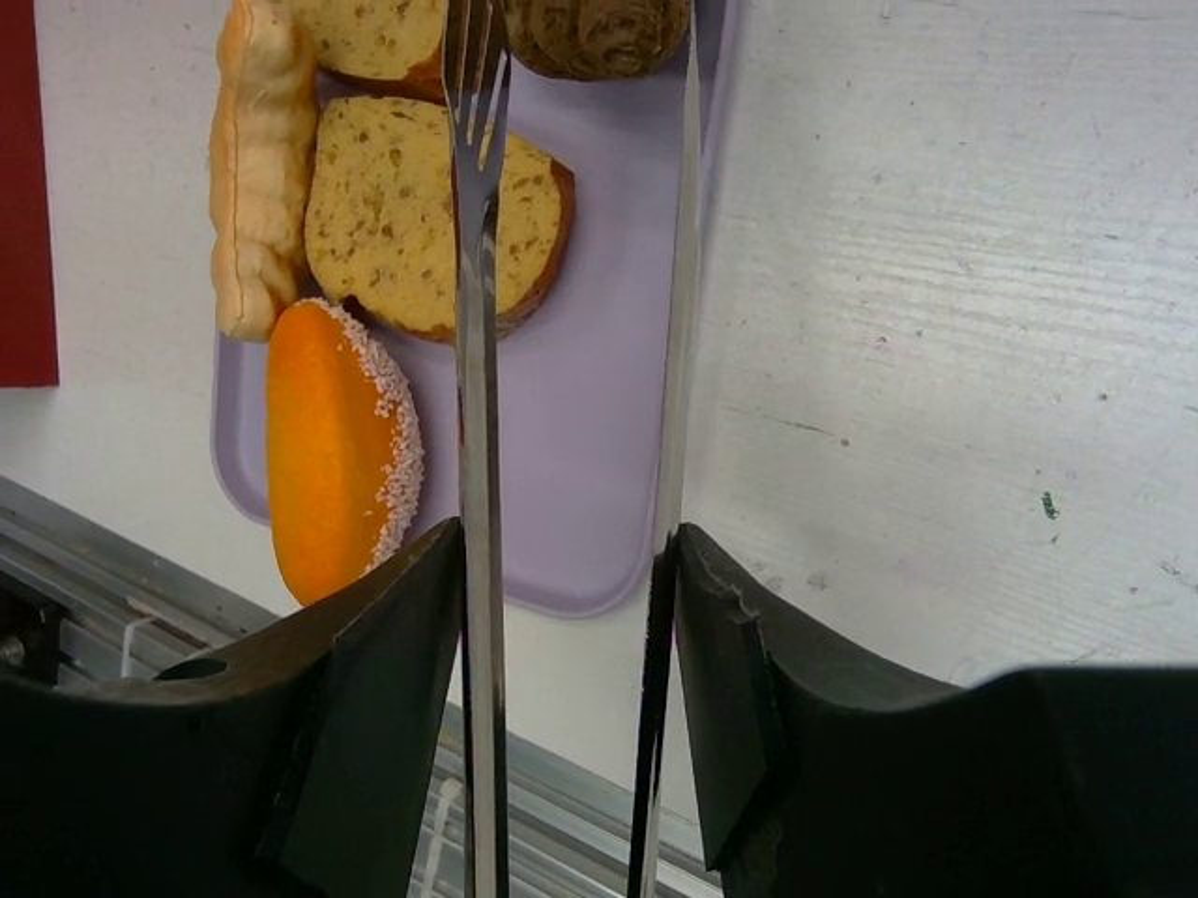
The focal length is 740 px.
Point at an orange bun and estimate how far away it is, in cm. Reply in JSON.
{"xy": [343, 429], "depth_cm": 26.1}
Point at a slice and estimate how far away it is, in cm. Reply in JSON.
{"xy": [380, 206], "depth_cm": 27.6}
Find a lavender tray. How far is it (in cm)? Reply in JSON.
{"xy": [584, 365], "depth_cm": 27.2}
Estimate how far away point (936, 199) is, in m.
0.221
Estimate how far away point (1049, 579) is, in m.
0.220
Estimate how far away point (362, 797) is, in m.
0.085
